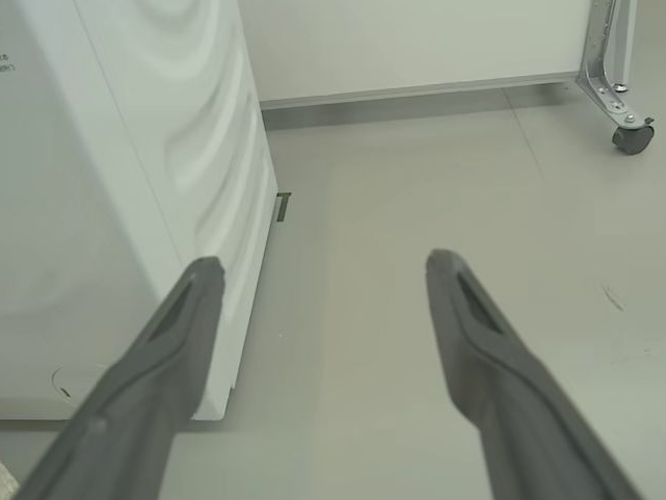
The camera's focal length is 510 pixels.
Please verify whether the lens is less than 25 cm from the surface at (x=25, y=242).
No
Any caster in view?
Yes
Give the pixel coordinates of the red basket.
I'd need a view that shows the red basket, and this one doesn't.
